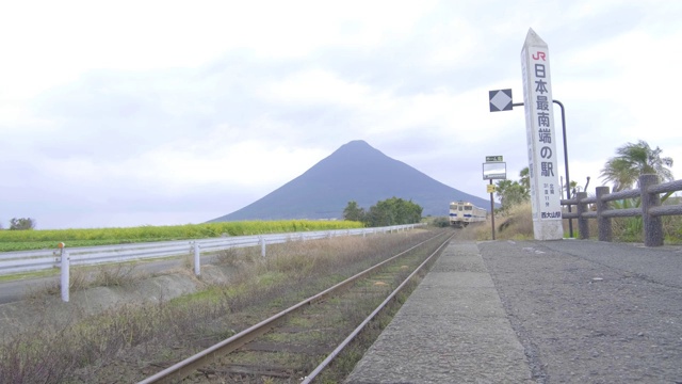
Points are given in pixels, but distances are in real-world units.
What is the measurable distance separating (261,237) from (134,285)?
19.1ft

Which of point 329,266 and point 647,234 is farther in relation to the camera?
point 329,266

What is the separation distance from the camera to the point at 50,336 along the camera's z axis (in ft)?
17.7

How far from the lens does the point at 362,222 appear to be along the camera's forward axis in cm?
5822

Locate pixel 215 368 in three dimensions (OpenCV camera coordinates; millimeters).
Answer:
(-1165, 1641, 4395)

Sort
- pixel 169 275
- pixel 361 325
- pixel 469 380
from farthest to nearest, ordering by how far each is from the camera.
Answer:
pixel 169 275 → pixel 361 325 → pixel 469 380

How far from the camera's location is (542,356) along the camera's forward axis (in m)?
4.14

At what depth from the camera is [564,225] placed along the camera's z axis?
1988 centimetres

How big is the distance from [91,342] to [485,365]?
396 cm

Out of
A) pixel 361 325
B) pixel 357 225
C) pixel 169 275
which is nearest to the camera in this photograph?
pixel 361 325

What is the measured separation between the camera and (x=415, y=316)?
20.4ft

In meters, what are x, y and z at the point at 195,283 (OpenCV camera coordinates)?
(-3.21, 2.01, 10.41)

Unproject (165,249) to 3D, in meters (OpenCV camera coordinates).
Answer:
(-3.80, 1.24, 10.25)

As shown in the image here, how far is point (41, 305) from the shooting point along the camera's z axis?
7.02 meters

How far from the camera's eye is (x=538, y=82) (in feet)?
55.5

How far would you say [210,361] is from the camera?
454 cm

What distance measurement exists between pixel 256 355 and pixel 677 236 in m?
10.6

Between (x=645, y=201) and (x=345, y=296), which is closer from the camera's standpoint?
(x=345, y=296)

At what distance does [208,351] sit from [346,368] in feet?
4.54

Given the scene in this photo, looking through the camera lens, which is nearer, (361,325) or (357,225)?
(361,325)

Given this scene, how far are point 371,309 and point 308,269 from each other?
5875 mm

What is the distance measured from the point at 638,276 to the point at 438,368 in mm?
5153

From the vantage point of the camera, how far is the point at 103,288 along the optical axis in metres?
8.41
